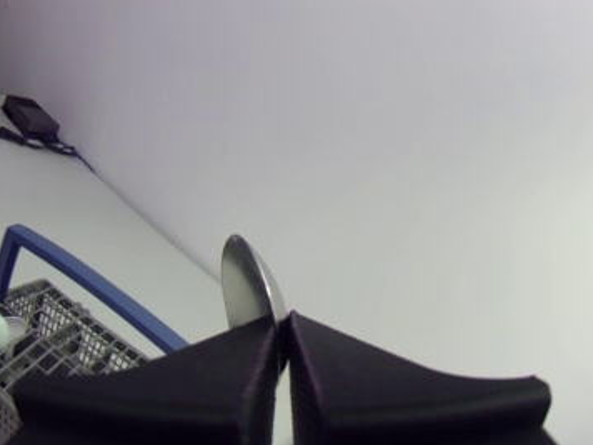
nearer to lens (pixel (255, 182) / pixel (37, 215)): Pixel (37, 215).
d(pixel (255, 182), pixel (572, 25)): 29.7 inches.
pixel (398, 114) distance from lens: 26.9 inches.
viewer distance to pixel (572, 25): 20.8 inches.
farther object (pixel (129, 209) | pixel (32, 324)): Pixel (129, 209).
